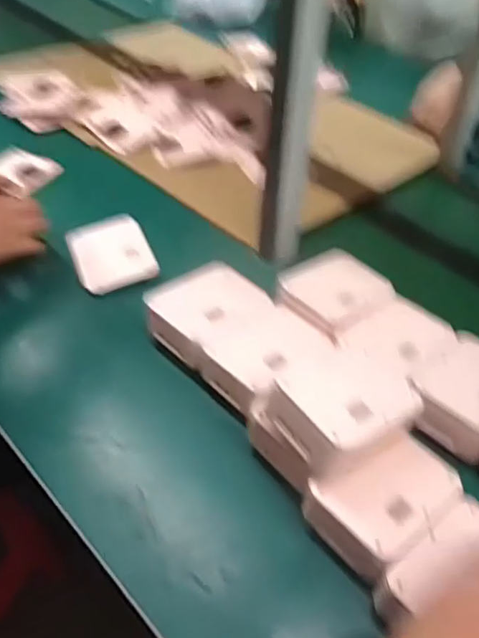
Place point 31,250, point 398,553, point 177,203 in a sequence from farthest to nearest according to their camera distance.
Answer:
point 177,203
point 31,250
point 398,553

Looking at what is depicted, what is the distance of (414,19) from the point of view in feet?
4.633

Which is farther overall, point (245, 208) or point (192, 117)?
point (192, 117)

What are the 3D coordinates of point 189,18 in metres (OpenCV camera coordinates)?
(-0.126, -0.783, 1.550)

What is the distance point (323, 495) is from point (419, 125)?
0.857 meters

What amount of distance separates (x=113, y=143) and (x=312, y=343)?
57.8 cm

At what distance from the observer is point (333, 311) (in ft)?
2.143

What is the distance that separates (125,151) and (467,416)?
0.727m

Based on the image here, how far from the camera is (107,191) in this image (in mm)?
907

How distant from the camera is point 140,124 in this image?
1.015 metres

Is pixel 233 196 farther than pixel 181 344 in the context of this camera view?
Yes

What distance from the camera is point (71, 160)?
965 millimetres

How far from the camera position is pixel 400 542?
0.467 metres

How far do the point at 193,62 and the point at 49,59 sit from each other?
1.011 ft

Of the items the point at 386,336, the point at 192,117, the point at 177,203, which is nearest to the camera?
the point at 386,336

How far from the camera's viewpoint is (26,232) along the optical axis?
78.2 centimetres

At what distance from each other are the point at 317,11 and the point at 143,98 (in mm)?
580

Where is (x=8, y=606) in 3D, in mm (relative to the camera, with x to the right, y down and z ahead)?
(-441, 552, 1092)

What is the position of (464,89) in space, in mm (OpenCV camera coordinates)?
(382, -388, 964)

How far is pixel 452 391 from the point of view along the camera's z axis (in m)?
0.572

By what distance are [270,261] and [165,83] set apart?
539mm

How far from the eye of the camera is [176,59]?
133.0cm

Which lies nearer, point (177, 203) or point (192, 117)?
point (177, 203)
